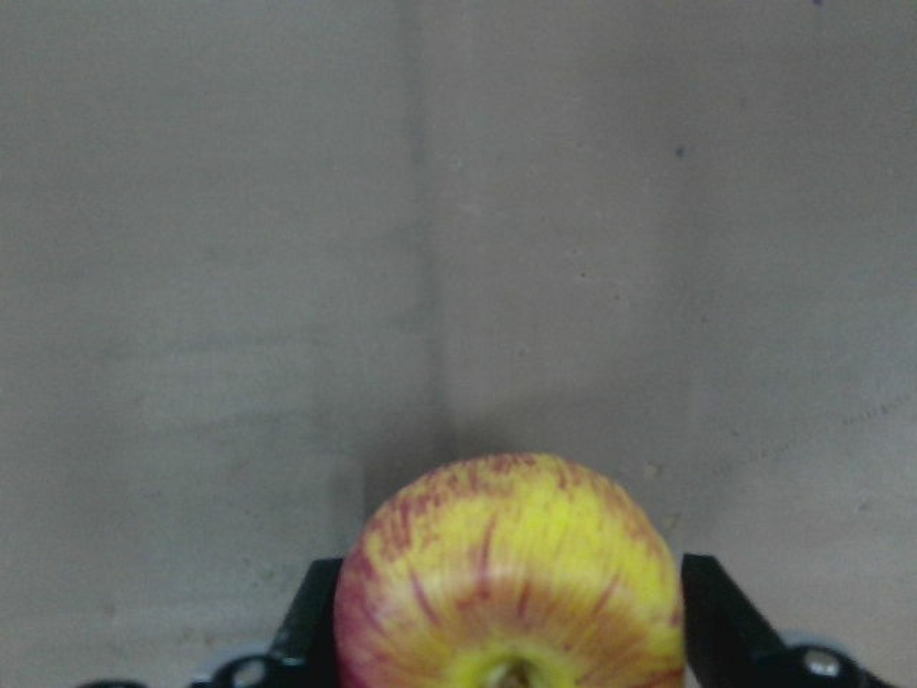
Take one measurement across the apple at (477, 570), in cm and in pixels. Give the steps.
Physical size ≈ 5.7 cm
Edges: (341, 570), (677, 570)
Size in the image = 677 - 341 = 336 px
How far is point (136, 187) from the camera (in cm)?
15.4
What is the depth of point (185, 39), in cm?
15.2
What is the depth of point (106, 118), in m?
0.153
